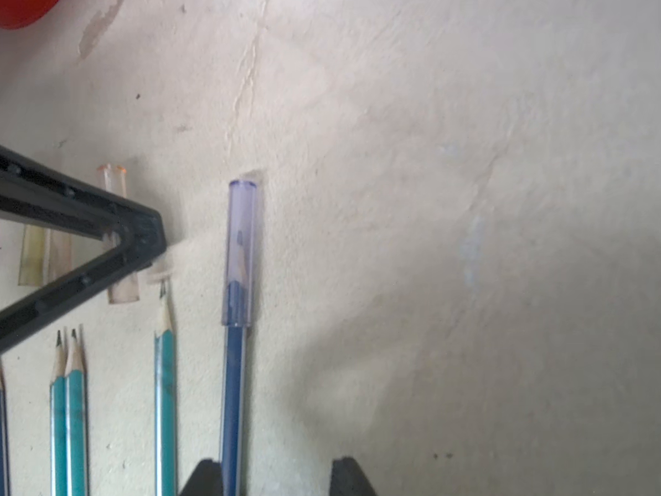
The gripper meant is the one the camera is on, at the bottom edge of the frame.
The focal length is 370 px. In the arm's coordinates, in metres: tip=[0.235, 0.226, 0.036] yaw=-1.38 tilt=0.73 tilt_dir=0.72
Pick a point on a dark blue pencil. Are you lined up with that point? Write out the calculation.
Dark blue pencil: at (234, 404)
Going straight down, the gripper lands at: (312, 458)
Gap right in the picture ≈ -0.026 m
Gap up in the picture ≈ 0.014 m
Picture right, in the arm's axes = (cos(yaw), sin(yaw)) = (cos(-1.38), sin(-1.38)) = (0.190, -0.982)
Picture up, in the arm's axes = (-sin(yaw), cos(yaw)) = (0.982, 0.190)
Move = gap right * picture right + gap up * picture up = -0.026 * (0.190, -0.982) + 0.014 * (0.982, 0.190) = (0.009, 0.028) m
Target = tip + move = (0.235, 0.226) + (0.009, 0.028) = (0.244, 0.254) m
Length of the move = sqrt(0.009^2 + 0.028^2) = 0.029 m
Lined up (within 0.02 m)? 0.029 >= 0.02, so no
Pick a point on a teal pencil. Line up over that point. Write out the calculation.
Teal pencil: at (166, 382)
Going straight down, the gripper lands at: (312, 458)
Gap right in the picture ≈ -0.055 m
Gap up in the picture ≈ 0.020 m
Picture right, in the arm's axes = (cos(yaw), sin(yaw)) = (cos(-1.38), sin(-1.38)) = (0.190, -0.982)
Picture up, in the arm's axes = (-sin(yaw), cos(yaw)) = (0.982, 0.190)
Move = gap right * picture right + gap up * picture up = -0.055 * (0.190, -0.982) + 0.020 * (0.982, 0.190) = (0.009, 0.058) m
Target = tip + move = (0.235, 0.226) + (0.009, 0.058) = (0.244, 0.284) m
Length of the move = sqrt(0.009^2 + 0.058^2) = 0.059 m
Lined up before the move (within 0.02 m)? 0.059 >= 0.02, so no
